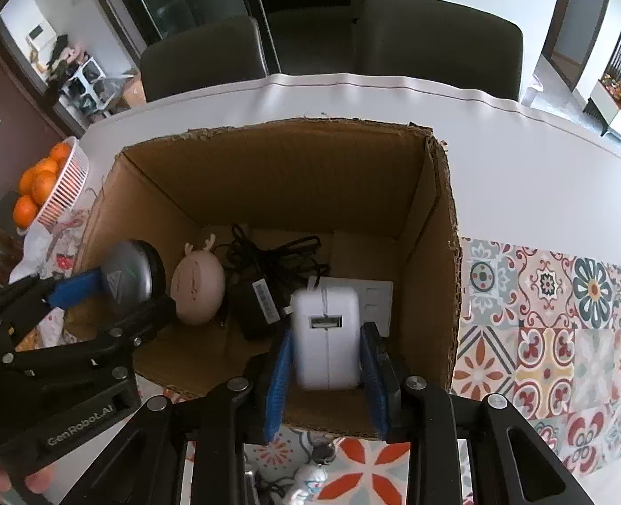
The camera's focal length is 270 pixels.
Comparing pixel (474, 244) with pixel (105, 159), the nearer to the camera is pixel (474, 244).
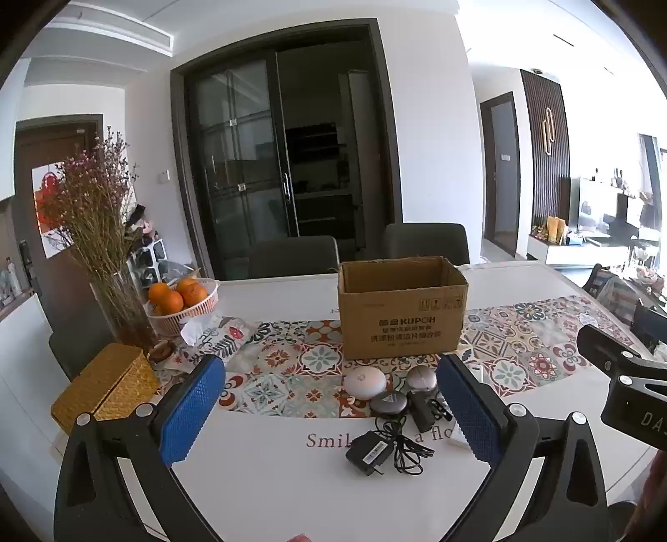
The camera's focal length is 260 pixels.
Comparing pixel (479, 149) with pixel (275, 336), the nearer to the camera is pixel (275, 336).
